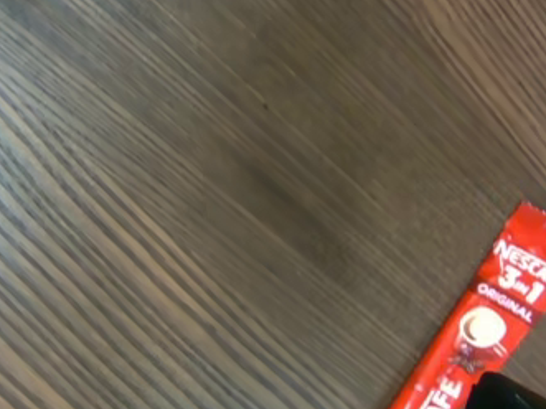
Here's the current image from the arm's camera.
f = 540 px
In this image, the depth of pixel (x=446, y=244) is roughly 0.233 meters.
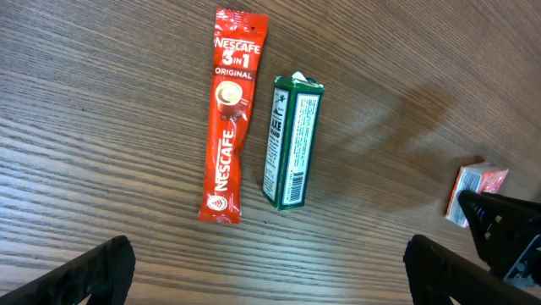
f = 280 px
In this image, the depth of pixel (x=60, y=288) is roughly 0.064 meters.
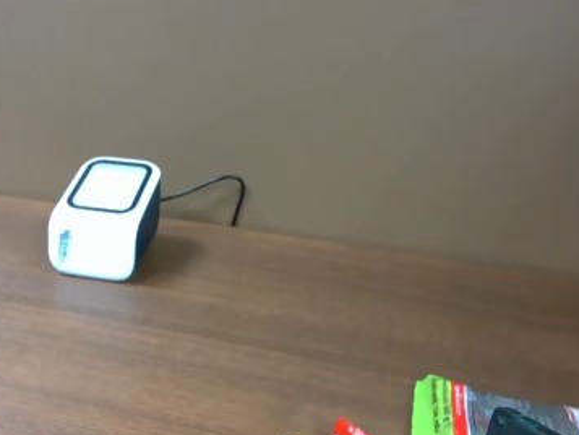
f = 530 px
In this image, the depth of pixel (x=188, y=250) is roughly 0.572 meters.
